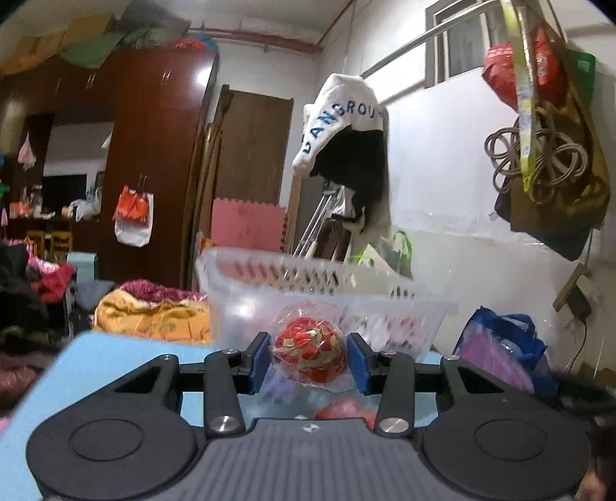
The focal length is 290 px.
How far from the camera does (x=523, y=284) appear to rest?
0.638m

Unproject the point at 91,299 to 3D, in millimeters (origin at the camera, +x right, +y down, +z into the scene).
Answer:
(-946, 110, 983)

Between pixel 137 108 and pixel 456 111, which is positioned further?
pixel 137 108

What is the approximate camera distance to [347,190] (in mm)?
1378

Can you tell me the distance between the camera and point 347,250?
1669mm

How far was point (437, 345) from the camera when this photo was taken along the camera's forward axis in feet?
3.144

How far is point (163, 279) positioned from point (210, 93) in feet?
5.750

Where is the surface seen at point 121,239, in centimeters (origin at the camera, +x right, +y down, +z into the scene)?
(-150.2, -27.4, 193.1)

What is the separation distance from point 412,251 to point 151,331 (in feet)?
3.388

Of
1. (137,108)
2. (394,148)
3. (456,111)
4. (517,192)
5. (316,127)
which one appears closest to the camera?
(517,192)

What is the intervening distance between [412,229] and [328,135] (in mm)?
537

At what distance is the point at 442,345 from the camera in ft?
3.033

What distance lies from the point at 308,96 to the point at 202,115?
119.5cm

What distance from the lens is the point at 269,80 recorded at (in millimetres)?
2511

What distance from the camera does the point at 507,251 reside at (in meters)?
0.697

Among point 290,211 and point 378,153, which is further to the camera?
point 290,211

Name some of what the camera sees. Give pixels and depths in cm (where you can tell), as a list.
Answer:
- blue bag [512,342]: 63.0 cm
- pink foam mat [246,223]: 268.3 cm
- dark red wardrobe [153,162]: 193.7 cm
- clear slotted plastic basket [308,292]
- light-blue table [115,358]: 25.7 cm
- white-and-black garment [346,142]: 127.7 cm

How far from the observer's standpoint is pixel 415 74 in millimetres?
1088
